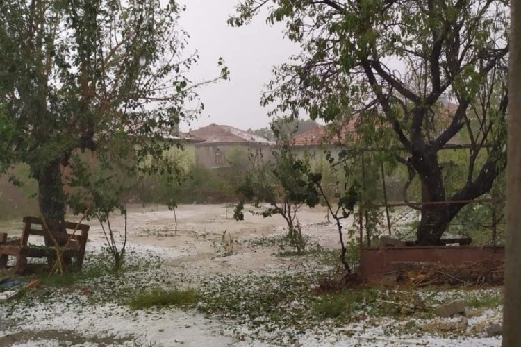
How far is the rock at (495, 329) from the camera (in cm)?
423.4
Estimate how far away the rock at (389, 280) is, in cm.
658.6
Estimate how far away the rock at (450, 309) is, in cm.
486.7
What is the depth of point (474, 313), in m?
4.926
